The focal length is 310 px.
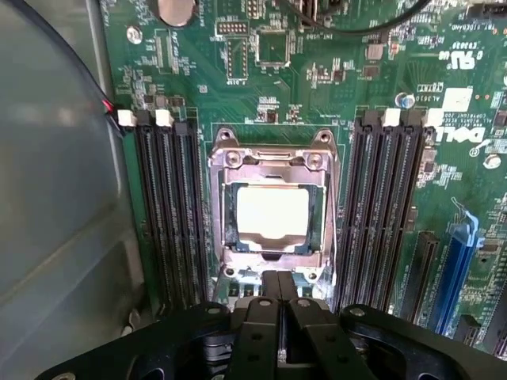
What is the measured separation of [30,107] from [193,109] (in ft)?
0.258

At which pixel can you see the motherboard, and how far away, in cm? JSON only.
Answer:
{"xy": [340, 98], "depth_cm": 16.8}

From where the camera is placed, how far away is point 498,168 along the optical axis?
17.4 cm

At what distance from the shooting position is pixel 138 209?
0.206m

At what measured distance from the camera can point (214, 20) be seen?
159 mm

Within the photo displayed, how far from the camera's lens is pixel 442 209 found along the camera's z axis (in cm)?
18.7

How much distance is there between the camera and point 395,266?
0.662 ft

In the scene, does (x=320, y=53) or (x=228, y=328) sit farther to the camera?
(x=320, y=53)

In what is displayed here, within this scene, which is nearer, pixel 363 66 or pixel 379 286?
pixel 363 66

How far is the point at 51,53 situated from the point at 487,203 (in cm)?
24.1

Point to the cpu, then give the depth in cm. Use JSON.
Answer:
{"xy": [271, 212], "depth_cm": 18.9}

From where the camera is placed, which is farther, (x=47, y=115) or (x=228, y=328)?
(x=47, y=115)

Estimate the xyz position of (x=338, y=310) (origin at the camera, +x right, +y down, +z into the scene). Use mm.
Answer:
(60, 82, 219)

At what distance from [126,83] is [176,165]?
0.053 meters

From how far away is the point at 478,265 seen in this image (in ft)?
0.656

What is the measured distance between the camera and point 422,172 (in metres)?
0.180

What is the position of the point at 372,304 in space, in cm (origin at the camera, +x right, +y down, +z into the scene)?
(8.3, 7.7, 21.5)

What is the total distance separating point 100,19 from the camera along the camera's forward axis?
0.533 ft

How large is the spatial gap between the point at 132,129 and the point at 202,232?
0.078 m
